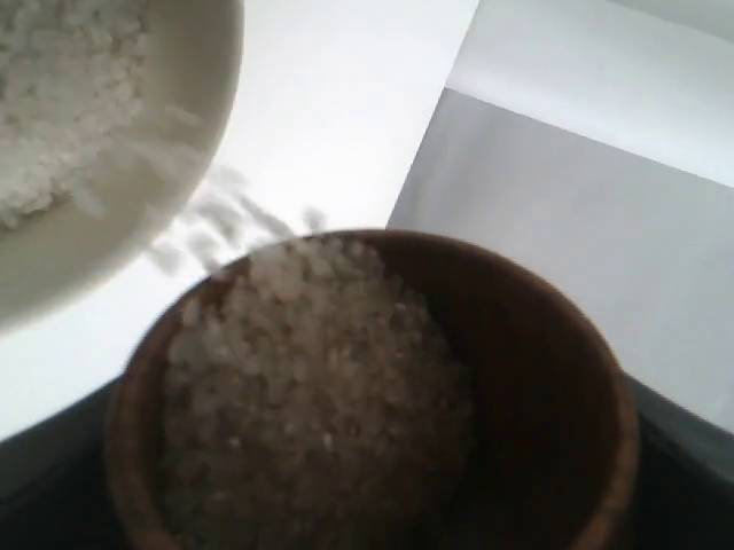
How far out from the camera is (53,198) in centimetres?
14.3

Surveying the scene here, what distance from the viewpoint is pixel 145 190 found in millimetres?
150

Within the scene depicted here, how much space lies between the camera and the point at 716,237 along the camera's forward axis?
33.2 cm

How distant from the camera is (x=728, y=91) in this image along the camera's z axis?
0.292 meters

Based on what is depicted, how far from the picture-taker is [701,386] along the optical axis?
0.334 meters

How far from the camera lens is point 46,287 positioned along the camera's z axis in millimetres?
136

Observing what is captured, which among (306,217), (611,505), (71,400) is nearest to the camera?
(611,505)

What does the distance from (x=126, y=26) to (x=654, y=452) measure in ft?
0.465

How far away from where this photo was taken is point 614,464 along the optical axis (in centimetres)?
7.6

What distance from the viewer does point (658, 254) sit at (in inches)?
13.65

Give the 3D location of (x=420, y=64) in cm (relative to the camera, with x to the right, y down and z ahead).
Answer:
(3.1, -10.5, 31.9)

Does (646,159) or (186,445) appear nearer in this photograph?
(186,445)

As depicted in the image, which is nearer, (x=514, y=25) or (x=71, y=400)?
(x=71, y=400)

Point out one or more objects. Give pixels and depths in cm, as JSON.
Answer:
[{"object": "reddish-brown wooden cup", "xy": [539, 343], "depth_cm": 10.0}, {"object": "cream-white ceramic bowl", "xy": [103, 241], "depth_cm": 14.5}]

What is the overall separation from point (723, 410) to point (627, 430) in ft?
1.020

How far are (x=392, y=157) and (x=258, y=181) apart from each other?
111 millimetres

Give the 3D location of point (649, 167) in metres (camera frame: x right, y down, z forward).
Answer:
(0.174, -0.052, 0.349)

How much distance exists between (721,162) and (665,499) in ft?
0.932
